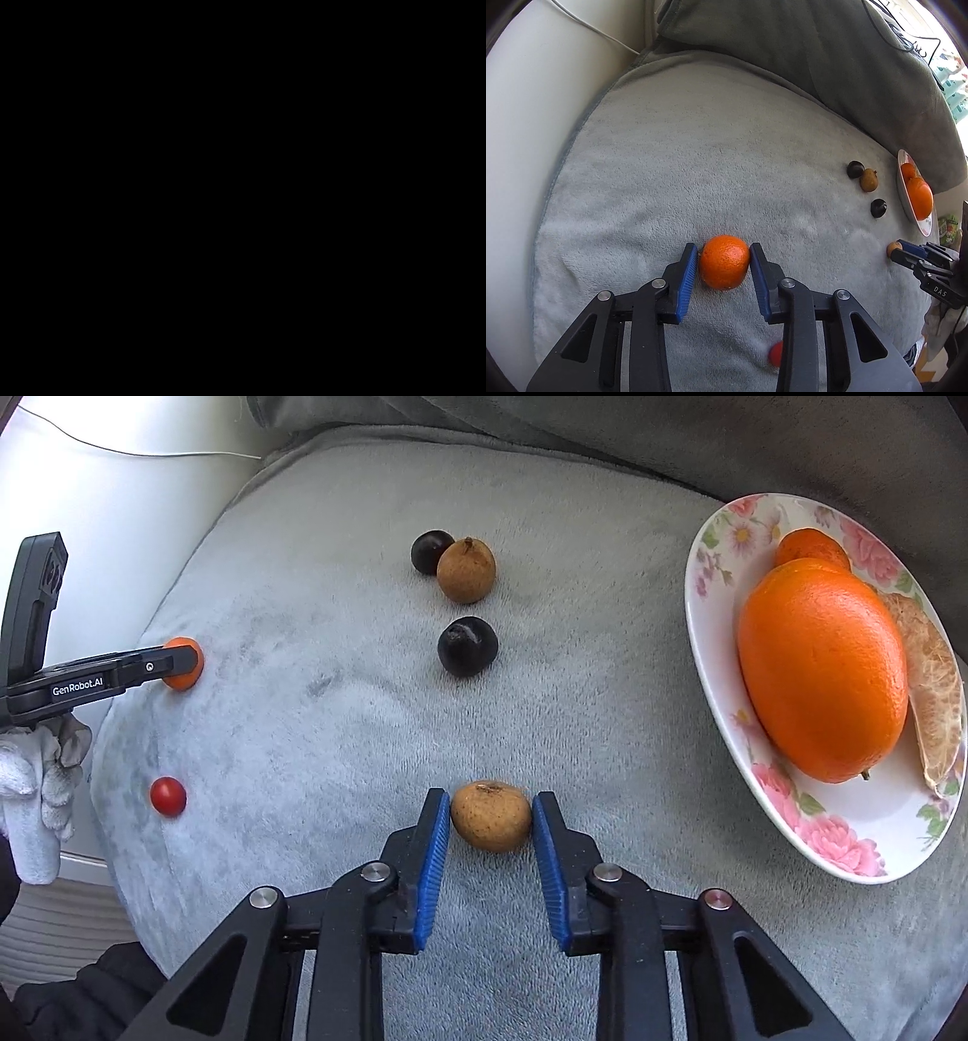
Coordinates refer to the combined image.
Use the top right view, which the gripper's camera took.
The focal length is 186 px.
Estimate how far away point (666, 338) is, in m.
0.10
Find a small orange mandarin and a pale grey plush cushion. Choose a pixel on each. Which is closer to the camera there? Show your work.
Small orange mandarin: at (724, 262), depth ≈ 10.3 cm
Pale grey plush cushion: at (697, 157), depth ≈ 15.5 cm
Comparison: 10.3 < 15.5
Closer to the camera: small orange mandarin
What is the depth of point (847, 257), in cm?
15.4
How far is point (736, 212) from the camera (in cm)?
14.6
